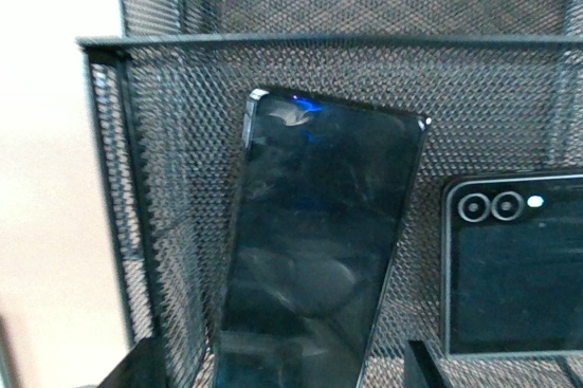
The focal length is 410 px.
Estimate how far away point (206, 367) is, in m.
0.260
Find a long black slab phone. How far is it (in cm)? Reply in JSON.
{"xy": [312, 284], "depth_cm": 18.2}
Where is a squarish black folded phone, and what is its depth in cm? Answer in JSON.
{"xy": [532, 264], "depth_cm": 17.1}
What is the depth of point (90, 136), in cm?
30.6
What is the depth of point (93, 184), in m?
0.316
